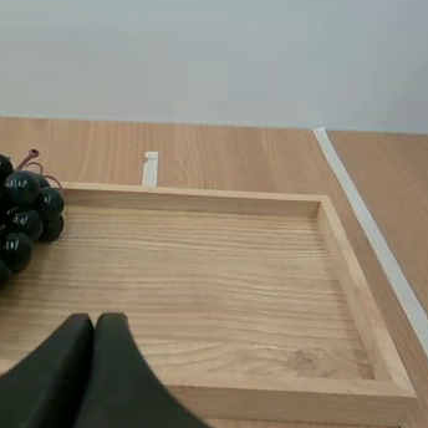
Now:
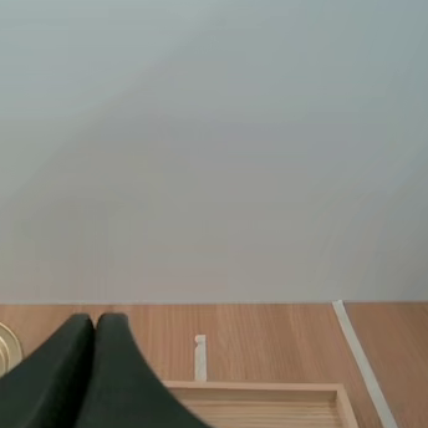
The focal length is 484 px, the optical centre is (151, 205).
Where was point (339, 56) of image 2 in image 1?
out of view
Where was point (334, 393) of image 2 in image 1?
[316, 205]
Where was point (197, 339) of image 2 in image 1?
[147, 154]
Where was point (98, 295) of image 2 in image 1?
[28, 105]
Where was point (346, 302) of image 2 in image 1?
[329, 130]
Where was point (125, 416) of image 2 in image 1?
on the gripper
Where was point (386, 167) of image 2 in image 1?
out of view
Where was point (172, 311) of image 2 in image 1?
[118, 128]
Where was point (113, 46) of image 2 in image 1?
out of view
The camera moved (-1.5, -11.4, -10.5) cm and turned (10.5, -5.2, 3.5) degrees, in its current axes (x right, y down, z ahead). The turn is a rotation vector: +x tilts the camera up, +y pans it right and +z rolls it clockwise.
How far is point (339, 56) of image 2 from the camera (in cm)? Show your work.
In image 1: out of view, so can't triangulate
Depth: about 44.9 cm
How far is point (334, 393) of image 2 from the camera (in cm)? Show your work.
In image 1: (316, 205)
Lens distortion: small
Without the rotation = (316, 205) rotated by (-10.5, 5.2, -3.5) degrees = (372, 284)
Shift in y = 284 - 393 = -109 px
Pixels from centre = 284 - 205 = 79 px
Depth = (focal length * move down - pixels from centre * move ahead) / shift = (484 * (-11.4) - 79 * (-10.5)) / (-109) = (-5517.6 - (-829.5)) / (-109) = -4688.1 / (-109) = 43.0 cm
